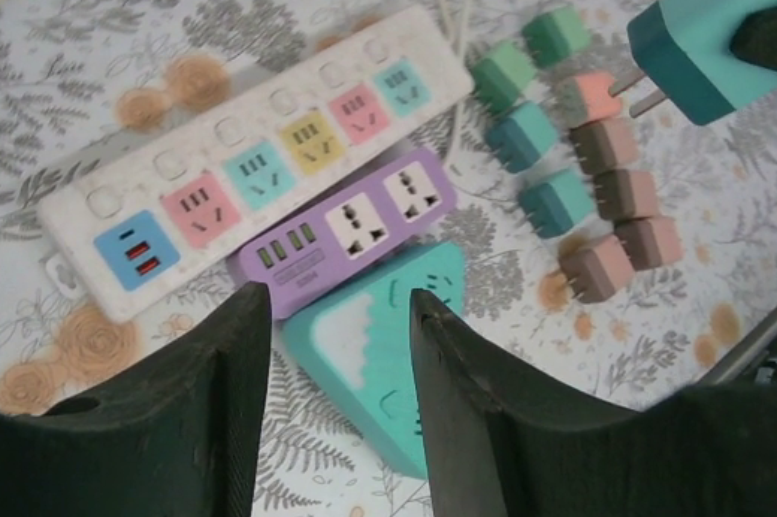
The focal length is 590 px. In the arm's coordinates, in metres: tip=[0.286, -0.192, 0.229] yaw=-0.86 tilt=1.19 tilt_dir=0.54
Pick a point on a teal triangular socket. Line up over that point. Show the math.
Teal triangular socket: at (377, 357)
Spot straight below the gripper: (196, 350)
Error right in the image ≈ 0.098 m
Error up in the image ≈ -0.003 m
Image right, in the arm's axes = (cos(yaw), sin(yaw)) = (cos(-0.86), sin(-0.86)) = (0.652, -0.758)
Image up, in the arm's axes = (-sin(yaw), cos(yaw)) = (0.758, 0.652)
Move = error right * image right + error up * image up = 0.098 * (0.652, -0.758) + (-0.003) * (0.758, 0.652) = (0.062, -0.076) m
Goal = tip + move = (0.286, -0.192) + (0.062, -0.076) = (0.348, -0.268) m
Distance to move = sqrt(0.062^2 + (-0.076)^2) = 0.098 m
Lined up to begin with (within 0.02 m)? 0.098 >= 0.02, so no
